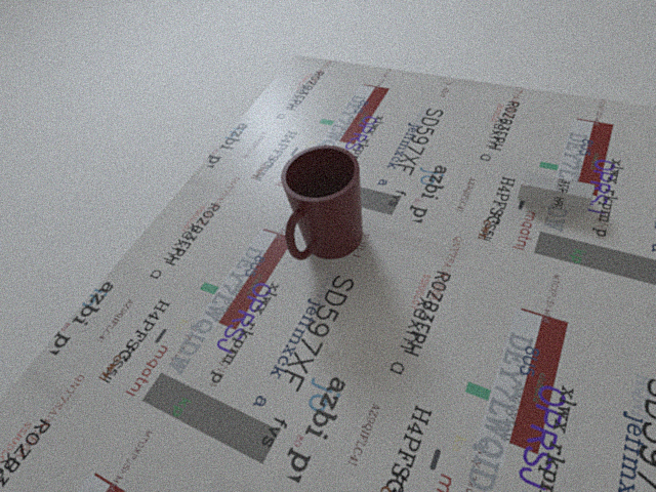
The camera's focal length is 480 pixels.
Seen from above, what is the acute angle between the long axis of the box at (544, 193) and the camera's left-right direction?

26°.

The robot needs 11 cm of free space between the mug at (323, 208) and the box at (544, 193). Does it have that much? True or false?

True.

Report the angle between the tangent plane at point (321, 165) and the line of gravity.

3°.

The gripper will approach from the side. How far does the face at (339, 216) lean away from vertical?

3°.

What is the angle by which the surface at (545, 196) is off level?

90°.

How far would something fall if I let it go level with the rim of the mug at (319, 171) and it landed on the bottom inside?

10 cm.

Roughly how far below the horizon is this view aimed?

52°.

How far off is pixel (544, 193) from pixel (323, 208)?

26 cm.

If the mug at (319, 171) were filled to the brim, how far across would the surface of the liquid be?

7 cm.

